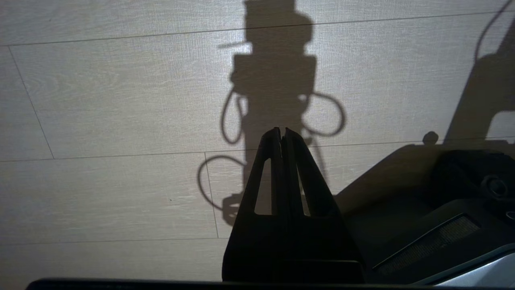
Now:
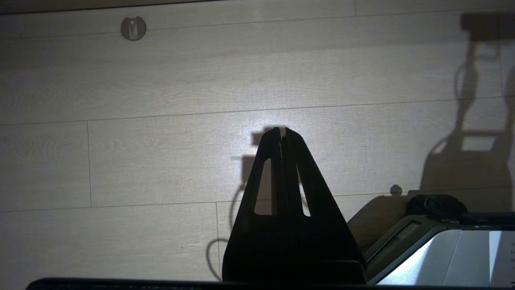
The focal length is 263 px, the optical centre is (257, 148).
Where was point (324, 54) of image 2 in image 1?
out of view
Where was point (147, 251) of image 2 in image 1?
[131, 203]
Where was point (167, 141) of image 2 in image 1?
[130, 75]
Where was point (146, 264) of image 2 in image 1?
[133, 216]
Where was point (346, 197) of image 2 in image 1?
[366, 146]
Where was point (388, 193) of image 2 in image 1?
[420, 142]
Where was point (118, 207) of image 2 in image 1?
[87, 159]
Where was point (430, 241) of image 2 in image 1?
[498, 260]
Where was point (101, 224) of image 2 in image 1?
[72, 177]
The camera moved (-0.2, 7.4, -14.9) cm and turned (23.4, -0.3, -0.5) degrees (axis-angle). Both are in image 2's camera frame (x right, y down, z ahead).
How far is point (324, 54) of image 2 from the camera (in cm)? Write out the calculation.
Same point in image 1: out of view, so can't triangulate
Depth ≈ 57.3 cm
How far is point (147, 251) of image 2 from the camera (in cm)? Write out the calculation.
Same point in image 1: (131, 203)
Lens distortion: small
Without the rotation = (131, 203) rotated by (-23.4, 0.3, 0.5) degrees = (107, 332)
Parallax in y = 332 - 251 = 81 px
Pixels from centre = 332 - 148 = 184 px
Depth = (focal length × move down - pixels from centre × move ahead) / parallax = (263 × 7.4 - 184 × (-14.9)) / 81 = (1946.2 - (-2741.6)) / 81 = 4687.8 / 81 = 57.9 cm
